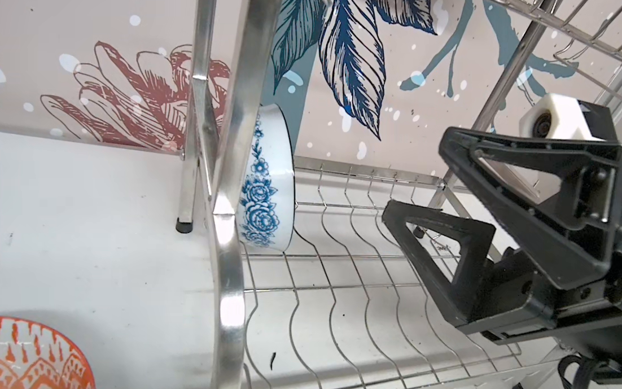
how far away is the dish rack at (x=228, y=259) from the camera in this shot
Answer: approx. 7.1 inches
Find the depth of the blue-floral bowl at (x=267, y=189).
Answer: approx. 11.1 inches
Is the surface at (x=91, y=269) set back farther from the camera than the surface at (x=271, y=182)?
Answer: yes
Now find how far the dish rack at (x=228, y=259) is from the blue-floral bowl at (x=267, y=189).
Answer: approx. 4.2 inches
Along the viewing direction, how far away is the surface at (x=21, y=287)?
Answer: approx. 12.0 inches
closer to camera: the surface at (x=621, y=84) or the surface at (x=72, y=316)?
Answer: the surface at (x=72, y=316)
